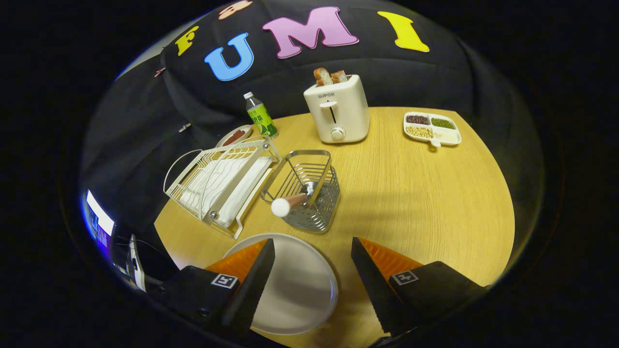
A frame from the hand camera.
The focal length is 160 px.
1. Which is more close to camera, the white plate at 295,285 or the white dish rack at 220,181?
white plate
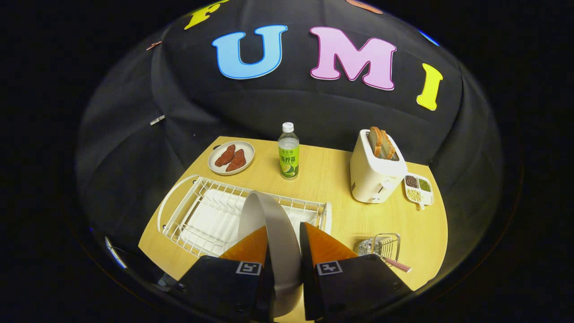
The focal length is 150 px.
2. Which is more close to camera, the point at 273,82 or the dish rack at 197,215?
dish rack at 197,215
